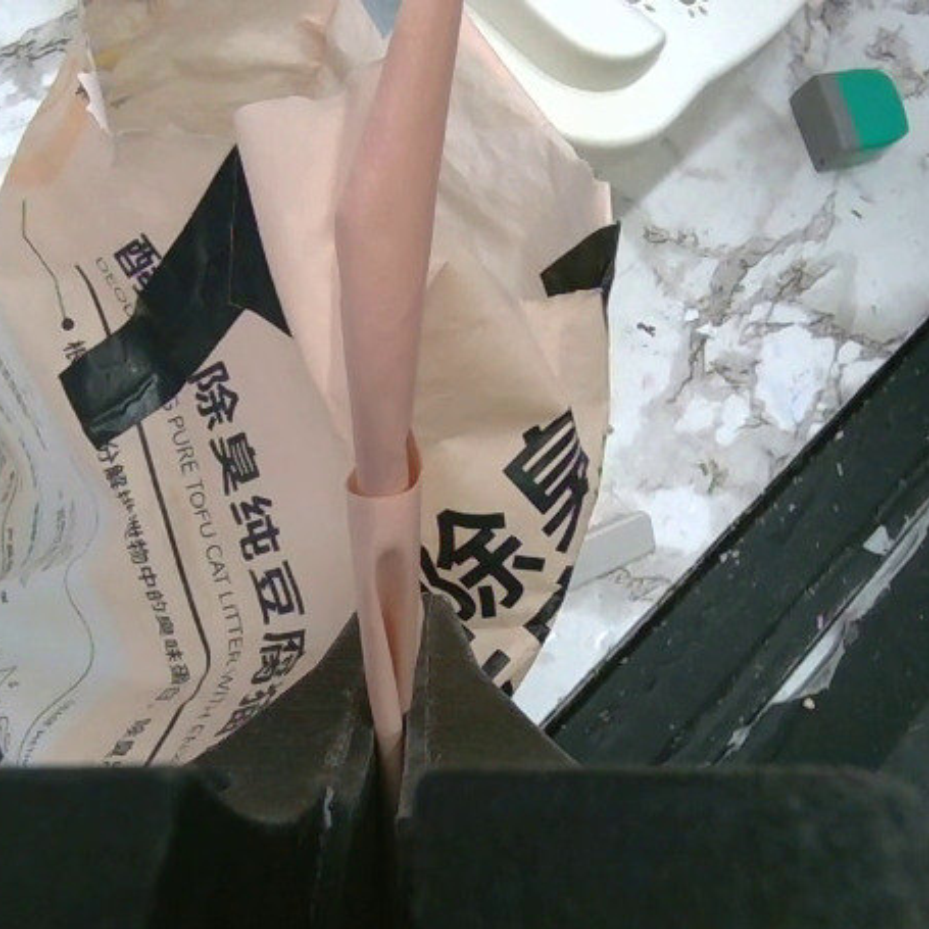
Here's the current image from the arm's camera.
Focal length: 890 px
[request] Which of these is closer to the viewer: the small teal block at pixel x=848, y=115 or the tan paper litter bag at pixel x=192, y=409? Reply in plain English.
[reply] The nearer one is the tan paper litter bag.
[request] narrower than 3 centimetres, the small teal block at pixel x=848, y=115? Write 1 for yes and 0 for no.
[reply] 0
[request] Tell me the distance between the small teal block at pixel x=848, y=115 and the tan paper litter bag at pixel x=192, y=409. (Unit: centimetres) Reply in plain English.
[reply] Looks like 41.4 centimetres.
